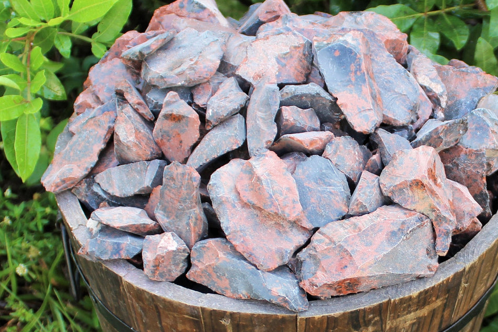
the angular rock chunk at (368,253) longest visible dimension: 7 cm
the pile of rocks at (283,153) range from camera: 49 cm
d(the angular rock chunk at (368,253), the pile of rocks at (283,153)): 9 cm
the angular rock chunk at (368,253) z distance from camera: 43 cm
